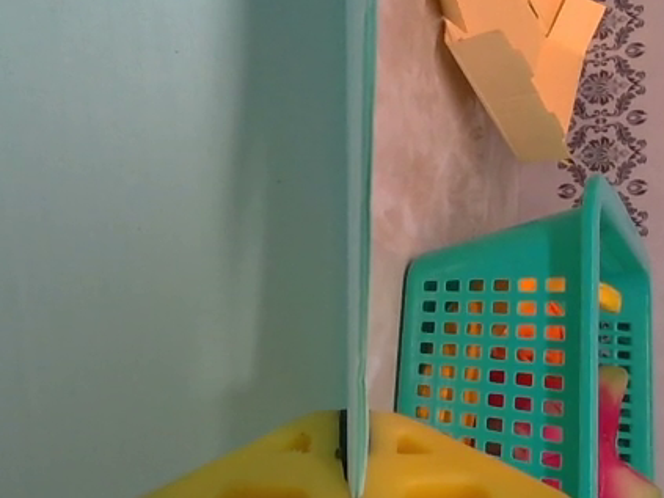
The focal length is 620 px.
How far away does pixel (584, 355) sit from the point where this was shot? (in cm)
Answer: 24.9 centimetres
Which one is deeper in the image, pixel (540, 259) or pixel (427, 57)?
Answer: pixel (427, 57)
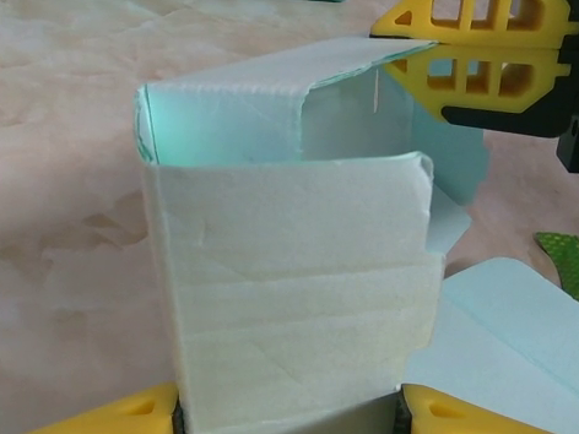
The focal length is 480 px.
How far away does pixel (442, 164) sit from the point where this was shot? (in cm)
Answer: 29.6 centimetres
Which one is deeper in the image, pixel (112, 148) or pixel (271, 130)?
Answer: pixel (112, 148)
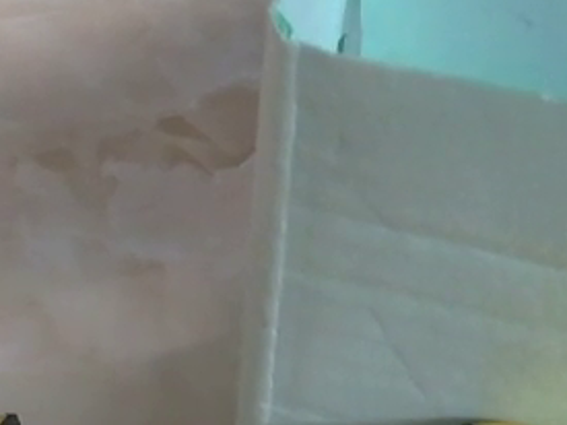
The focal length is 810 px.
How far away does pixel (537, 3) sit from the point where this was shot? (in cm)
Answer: 10.4 centimetres
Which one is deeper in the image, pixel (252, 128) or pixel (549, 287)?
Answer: pixel (252, 128)
